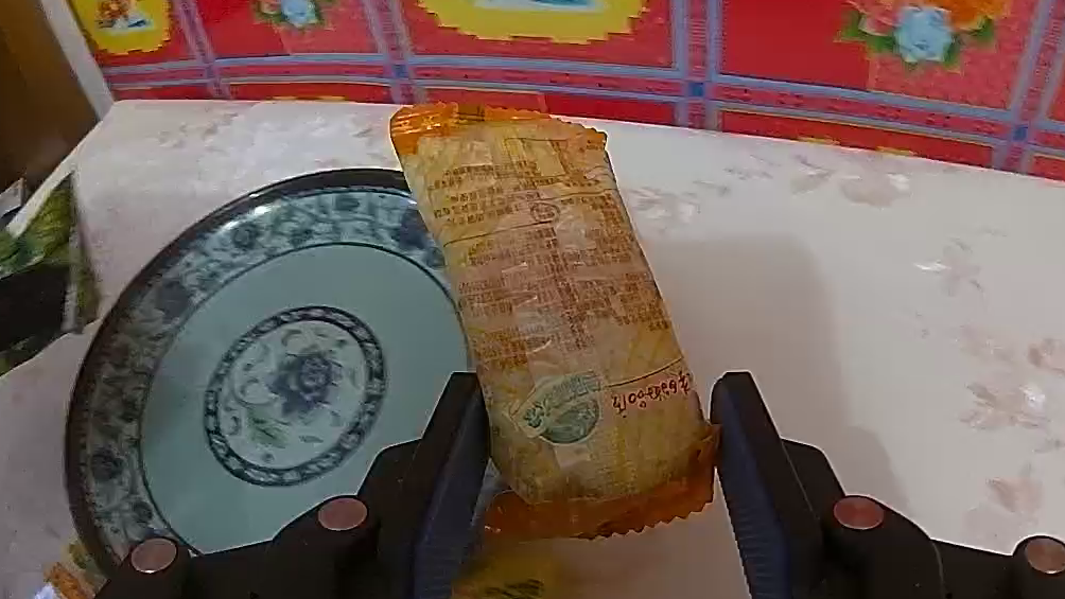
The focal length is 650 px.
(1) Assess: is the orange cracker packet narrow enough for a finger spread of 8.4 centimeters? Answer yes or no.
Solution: yes
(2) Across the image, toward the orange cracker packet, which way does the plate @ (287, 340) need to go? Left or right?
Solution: right
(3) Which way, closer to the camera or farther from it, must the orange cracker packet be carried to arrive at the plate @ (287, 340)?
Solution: farther
